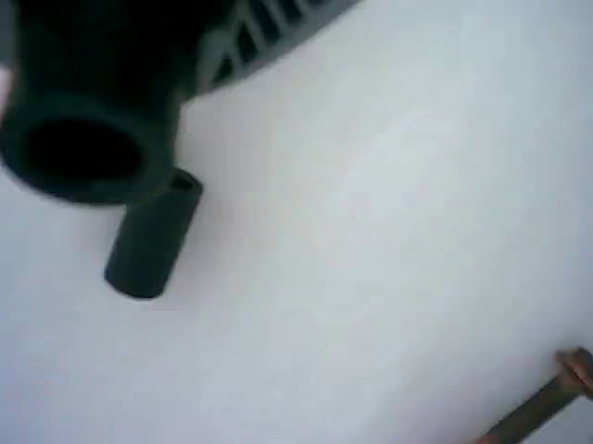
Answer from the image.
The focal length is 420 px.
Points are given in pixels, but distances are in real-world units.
Question: Tell me the distance between the spot at pixel (523, 344) and the spot at pixel (519, 365).
Answer: 1.2 centimetres

Question: 35 centimetres — is the spot at pixel (519, 365) closer than that to the camera? (yes/no)
Answer: yes

Question: What depth does the camera see the spot at pixel (520, 361) at?
Answer: 22.6 centimetres

Question: What distance separates the spot at pixel (523, 344) from the camera?
Answer: 23.1 centimetres

